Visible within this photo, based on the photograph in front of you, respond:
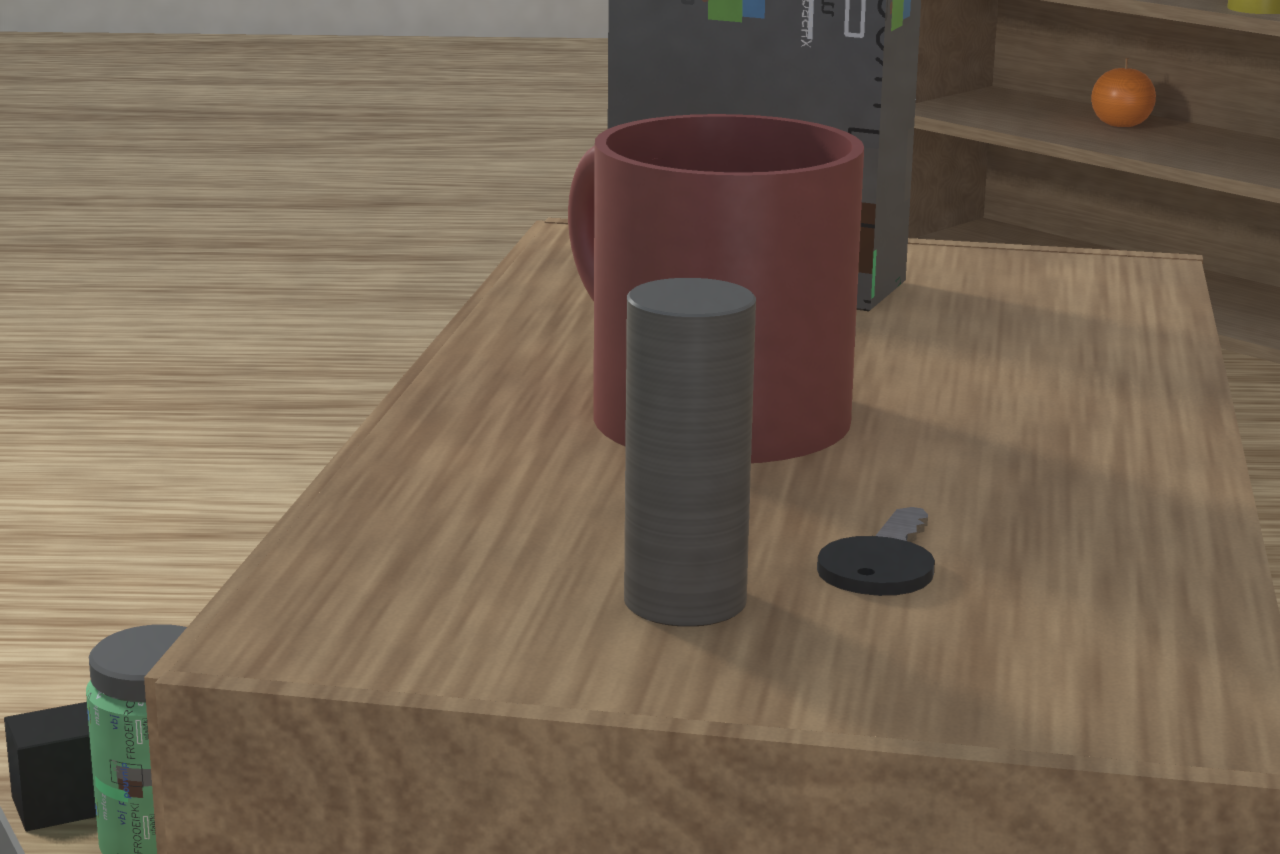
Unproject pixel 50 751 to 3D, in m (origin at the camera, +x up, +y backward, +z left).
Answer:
(-0.171, -1.163, 0.310)

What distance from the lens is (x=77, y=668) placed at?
135.3 centimetres

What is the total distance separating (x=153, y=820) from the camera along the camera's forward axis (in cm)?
111.7

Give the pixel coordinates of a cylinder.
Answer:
[688, 449]

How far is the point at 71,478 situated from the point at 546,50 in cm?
173.9

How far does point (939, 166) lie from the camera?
2258 mm

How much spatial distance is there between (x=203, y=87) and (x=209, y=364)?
1.176 meters

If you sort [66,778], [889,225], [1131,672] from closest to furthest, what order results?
[1131,672], [889,225], [66,778]

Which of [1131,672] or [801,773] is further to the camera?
[1131,672]

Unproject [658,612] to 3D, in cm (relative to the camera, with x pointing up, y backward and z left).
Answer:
(-4.0, -48.0, -0.4)

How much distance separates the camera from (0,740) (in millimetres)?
1266

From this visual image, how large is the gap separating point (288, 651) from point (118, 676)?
658mm

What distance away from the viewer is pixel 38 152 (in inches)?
103.02

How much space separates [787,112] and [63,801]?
0.671 m

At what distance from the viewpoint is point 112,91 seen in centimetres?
294.7

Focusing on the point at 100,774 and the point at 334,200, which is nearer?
the point at 100,774

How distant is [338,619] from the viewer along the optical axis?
18.98 inches

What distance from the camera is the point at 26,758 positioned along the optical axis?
115.8cm
